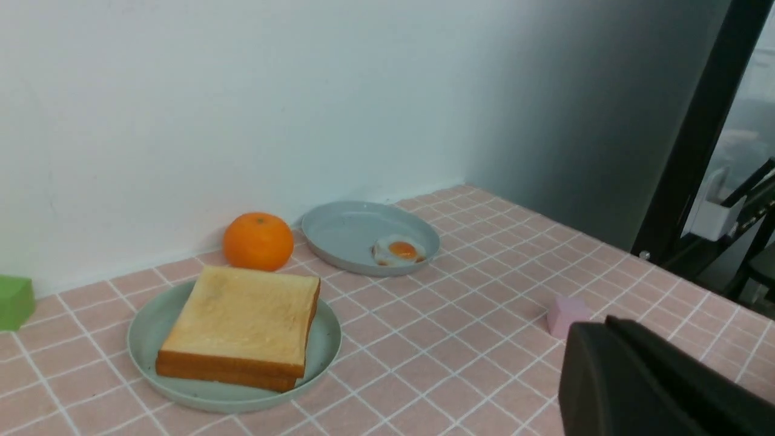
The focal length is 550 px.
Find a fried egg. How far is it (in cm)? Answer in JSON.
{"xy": [396, 250], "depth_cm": 76.1}
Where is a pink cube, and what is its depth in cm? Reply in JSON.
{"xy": [569, 310], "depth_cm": 64.9}
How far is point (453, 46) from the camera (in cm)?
85.4
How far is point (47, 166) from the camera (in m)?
0.510
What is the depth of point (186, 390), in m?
0.468
